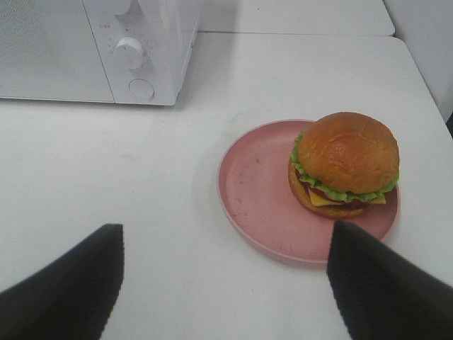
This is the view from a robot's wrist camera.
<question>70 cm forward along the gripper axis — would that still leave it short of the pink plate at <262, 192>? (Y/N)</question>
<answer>N</answer>
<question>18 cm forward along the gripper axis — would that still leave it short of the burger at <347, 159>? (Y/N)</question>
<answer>Y</answer>
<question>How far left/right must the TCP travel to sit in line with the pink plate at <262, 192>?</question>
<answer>right 0.050 m</answer>
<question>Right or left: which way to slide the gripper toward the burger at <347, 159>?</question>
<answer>right</answer>
